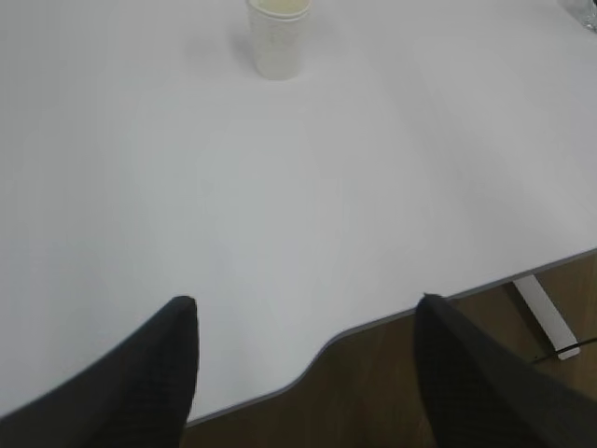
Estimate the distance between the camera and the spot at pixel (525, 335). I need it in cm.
120.0

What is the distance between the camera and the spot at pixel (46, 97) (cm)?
47.0

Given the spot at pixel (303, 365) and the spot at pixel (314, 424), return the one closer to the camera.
spot at pixel (303, 365)

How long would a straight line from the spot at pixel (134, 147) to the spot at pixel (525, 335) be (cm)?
113.2

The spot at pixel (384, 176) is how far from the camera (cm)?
42.9

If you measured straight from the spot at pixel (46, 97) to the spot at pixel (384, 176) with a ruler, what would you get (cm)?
34.9

